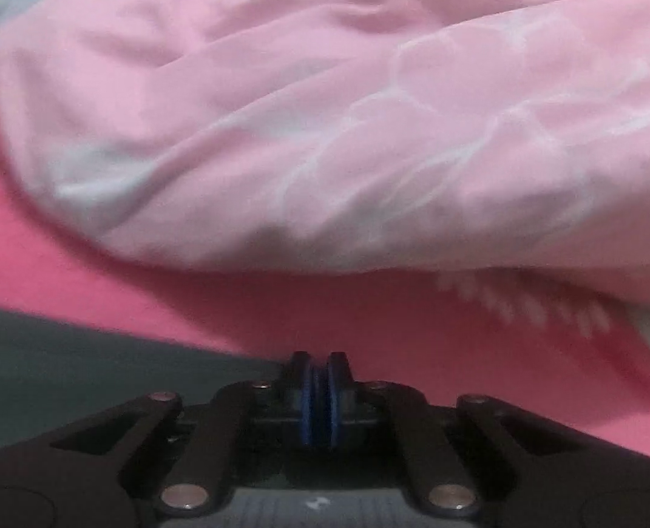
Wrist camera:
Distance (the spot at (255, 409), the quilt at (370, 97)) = 9.5 cm.
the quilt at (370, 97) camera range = 13.1 cm.
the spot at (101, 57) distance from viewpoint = 15.9 cm.
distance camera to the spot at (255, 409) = 9.1 cm.
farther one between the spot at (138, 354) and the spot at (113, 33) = The spot at (113, 33).
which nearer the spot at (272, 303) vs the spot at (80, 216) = The spot at (80, 216).
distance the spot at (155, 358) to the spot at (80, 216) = 6.1 cm.
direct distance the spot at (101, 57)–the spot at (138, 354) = 12.3 cm.
